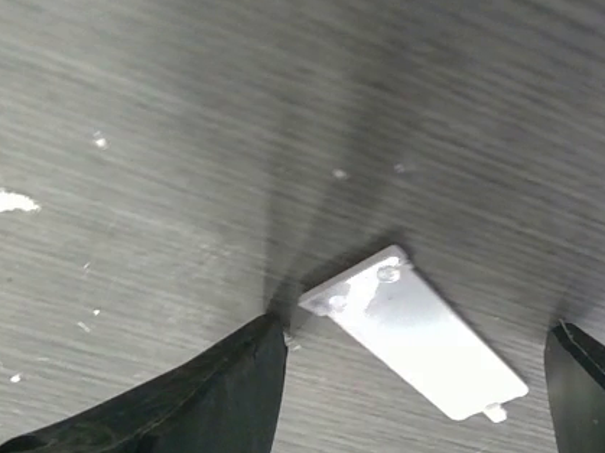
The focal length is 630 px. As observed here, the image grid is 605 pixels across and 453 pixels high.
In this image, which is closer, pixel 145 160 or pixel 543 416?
pixel 145 160

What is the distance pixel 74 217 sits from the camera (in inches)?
5.54

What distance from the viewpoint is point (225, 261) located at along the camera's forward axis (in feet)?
0.468

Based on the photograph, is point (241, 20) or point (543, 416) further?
point (543, 416)

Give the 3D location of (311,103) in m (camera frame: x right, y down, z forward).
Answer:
(0.002, -0.022, 0.114)

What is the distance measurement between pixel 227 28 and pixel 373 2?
2.5 cm

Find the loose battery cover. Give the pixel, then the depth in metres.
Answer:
(425, 336), 0.148 metres

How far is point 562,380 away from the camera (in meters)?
0.119

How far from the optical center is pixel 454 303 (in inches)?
5.56

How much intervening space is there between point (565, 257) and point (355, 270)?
0.150 feet

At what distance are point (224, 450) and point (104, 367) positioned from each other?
7.8 centimetres

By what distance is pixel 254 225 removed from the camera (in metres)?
0.135

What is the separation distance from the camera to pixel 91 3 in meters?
0.110

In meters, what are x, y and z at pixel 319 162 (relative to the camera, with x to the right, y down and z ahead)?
(0.004, -0.012, 0.122)

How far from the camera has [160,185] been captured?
132mm

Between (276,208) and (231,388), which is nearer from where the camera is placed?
(231,388)

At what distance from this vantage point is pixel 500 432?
0.172 metres

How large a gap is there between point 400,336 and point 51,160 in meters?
0.083
